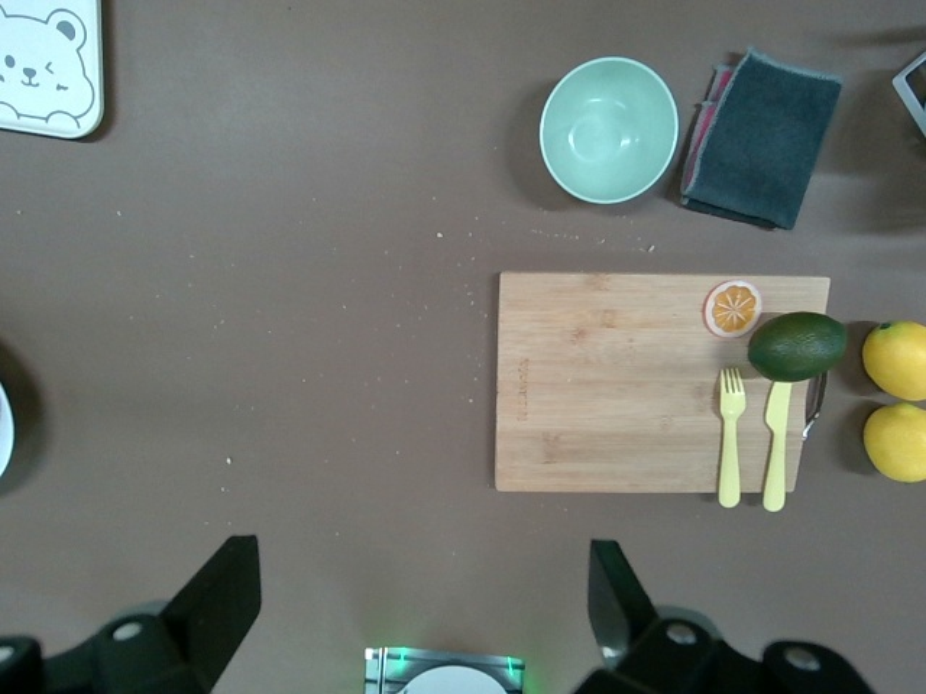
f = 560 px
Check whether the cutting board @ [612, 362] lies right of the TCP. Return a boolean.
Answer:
true
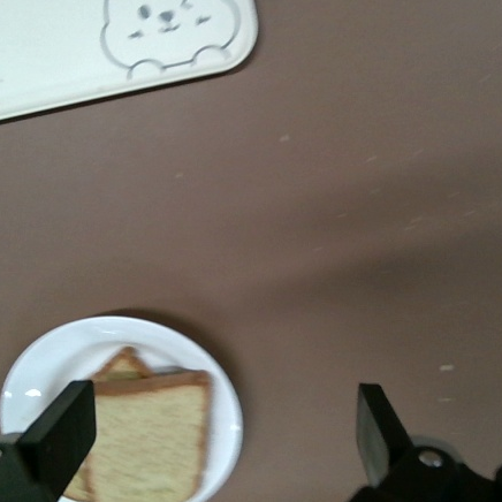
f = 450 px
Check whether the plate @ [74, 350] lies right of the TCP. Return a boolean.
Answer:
false
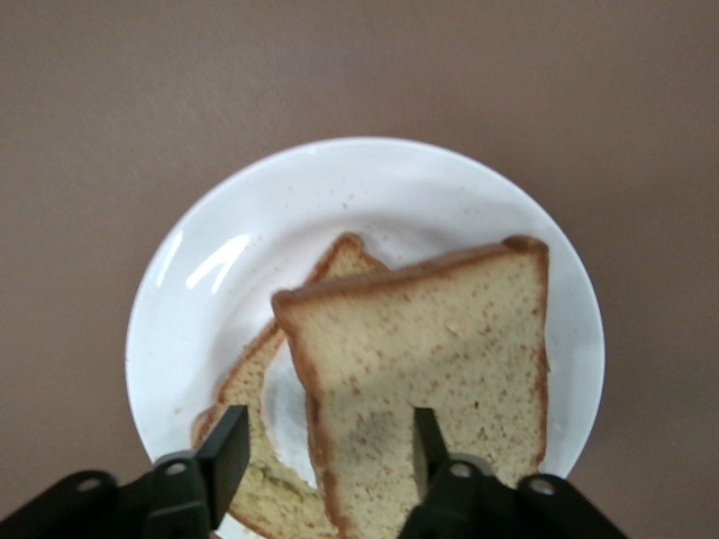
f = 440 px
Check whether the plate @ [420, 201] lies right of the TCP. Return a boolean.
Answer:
true
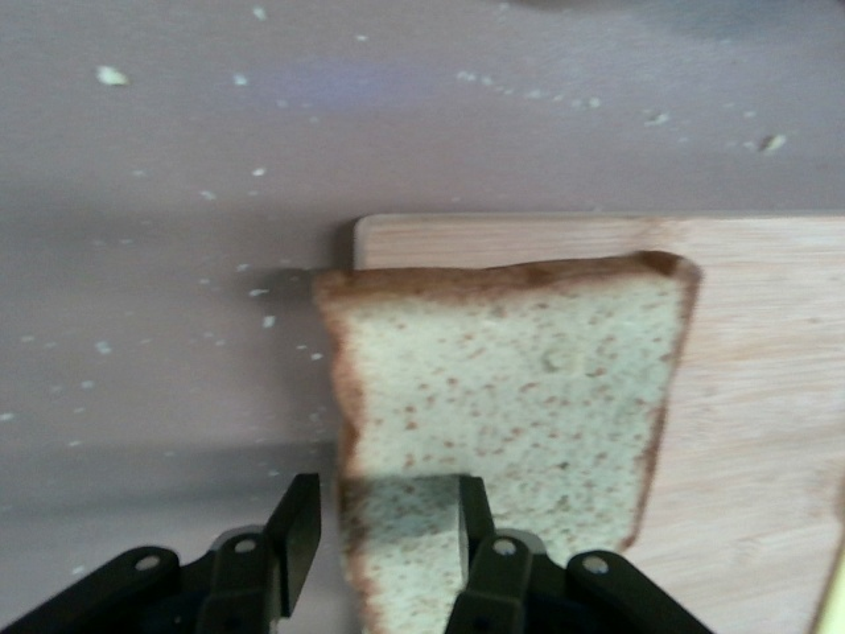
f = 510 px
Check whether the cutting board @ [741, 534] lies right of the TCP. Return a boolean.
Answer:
true
